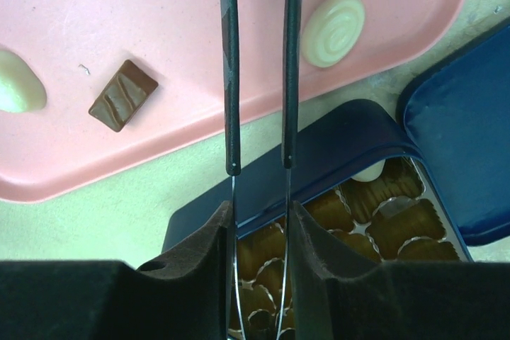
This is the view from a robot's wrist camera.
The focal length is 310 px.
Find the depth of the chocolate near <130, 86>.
6.3 inches.
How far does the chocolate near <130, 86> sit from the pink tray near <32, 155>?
3.6 inches.
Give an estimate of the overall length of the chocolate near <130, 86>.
1.4 inches.
